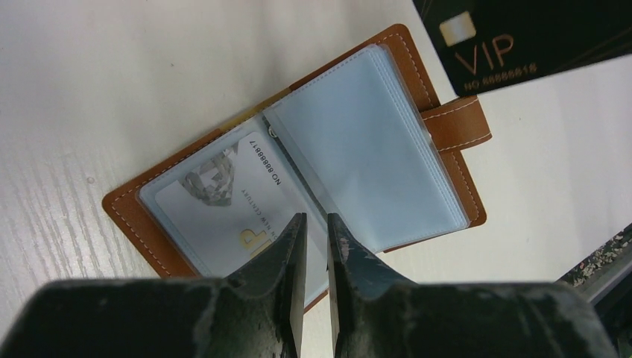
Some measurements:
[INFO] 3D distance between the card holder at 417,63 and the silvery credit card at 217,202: 104mm
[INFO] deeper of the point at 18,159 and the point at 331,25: the point at 331,25
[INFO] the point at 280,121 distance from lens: 155mm
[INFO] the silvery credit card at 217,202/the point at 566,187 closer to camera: the silvery credit card at 217,202
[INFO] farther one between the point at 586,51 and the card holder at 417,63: the card holder at 417,63
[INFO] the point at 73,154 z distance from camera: 128mm
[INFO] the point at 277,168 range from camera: 157mm
